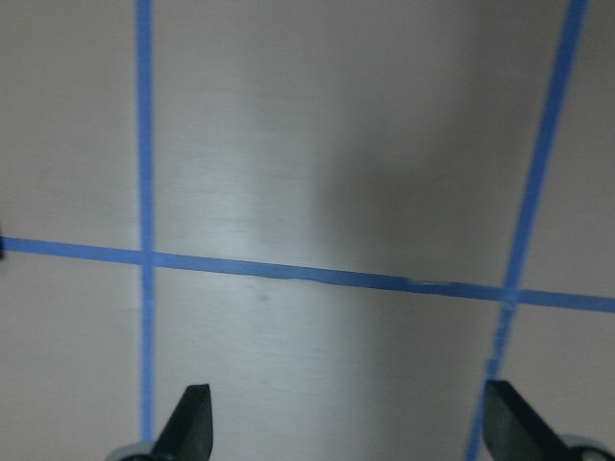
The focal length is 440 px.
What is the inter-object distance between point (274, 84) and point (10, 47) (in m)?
0.165

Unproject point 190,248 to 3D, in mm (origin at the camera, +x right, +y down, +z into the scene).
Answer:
(-80, 12, 295)

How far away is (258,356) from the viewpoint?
31.3cm

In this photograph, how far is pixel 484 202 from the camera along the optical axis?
270 millimetres

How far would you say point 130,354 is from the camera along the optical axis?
1.056 feet

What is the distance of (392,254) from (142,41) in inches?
7.81

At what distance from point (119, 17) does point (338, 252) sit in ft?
0.630

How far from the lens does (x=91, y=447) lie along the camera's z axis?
348mm

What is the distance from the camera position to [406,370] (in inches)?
12.05

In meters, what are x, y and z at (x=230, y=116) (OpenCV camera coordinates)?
(-0.049, -0.069, 0.270)

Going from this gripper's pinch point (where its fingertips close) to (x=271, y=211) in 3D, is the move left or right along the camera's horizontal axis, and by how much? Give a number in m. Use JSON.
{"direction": "left", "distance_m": 0.038}

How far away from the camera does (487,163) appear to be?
0.264 m

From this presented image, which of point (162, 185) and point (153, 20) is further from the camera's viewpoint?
point (162, 185)

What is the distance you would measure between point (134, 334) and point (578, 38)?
1.098ft

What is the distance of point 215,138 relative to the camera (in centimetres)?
27.4

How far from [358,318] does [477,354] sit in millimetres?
83

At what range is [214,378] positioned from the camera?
0.321 meters

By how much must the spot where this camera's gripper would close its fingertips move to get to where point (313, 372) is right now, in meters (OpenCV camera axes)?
(-0.010, 0.042, 0.152)

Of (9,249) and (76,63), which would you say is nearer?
(76,63)

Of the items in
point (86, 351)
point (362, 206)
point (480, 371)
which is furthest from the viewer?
point (86, 351)

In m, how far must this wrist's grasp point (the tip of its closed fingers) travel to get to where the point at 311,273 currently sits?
0.136

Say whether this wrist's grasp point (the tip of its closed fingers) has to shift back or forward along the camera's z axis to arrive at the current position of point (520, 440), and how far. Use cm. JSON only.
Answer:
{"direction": "back", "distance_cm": 4.1}

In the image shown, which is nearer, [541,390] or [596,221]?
[596,221]

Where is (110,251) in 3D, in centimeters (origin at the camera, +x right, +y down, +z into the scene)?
(-13.6, 1.5, 30.1)

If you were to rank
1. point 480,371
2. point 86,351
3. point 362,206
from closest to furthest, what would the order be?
point 362,206 < point 480,371 < point 86,351

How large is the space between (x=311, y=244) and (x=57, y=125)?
0.178m

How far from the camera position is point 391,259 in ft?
0.936
